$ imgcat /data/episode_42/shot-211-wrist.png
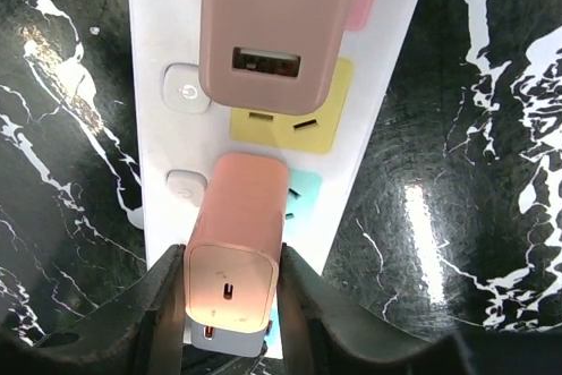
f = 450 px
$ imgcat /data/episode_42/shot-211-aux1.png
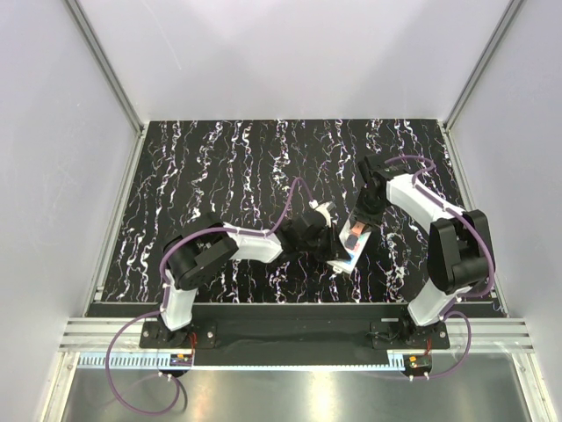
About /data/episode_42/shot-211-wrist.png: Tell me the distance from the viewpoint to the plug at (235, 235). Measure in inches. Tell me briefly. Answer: Estimated at 5 in.
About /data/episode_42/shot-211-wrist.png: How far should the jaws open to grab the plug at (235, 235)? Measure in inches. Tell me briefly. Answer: 1 in or so.
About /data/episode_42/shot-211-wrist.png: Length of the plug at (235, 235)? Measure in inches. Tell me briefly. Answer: I'd guess 2 in.
